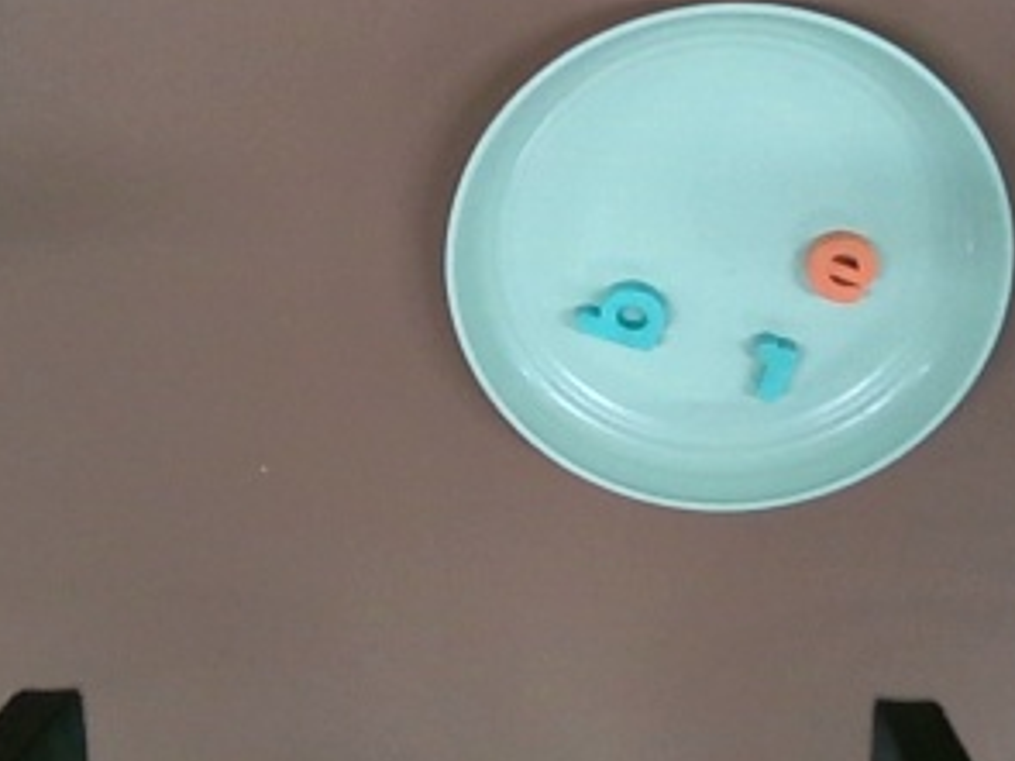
The width across the blue plate seen at 696,142 works out to 196 millimetres.
